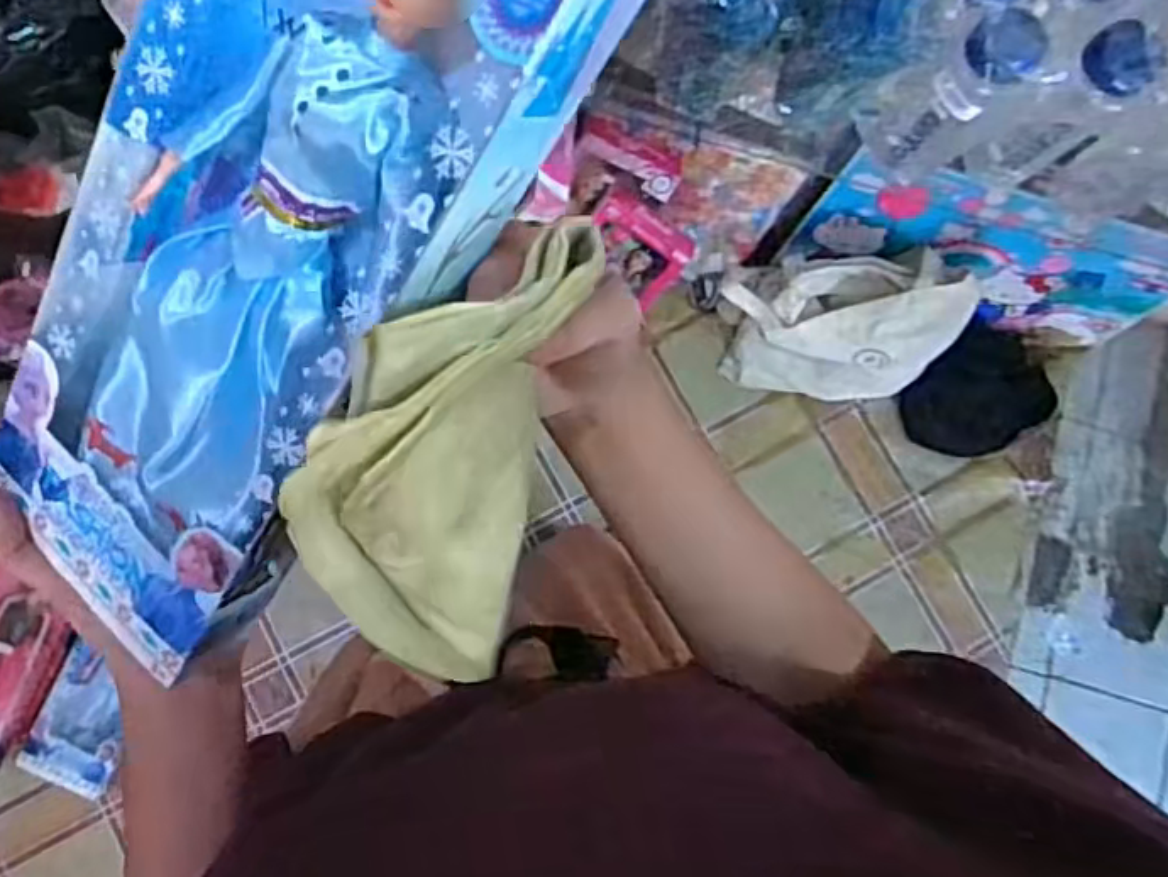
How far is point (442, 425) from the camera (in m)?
0.30
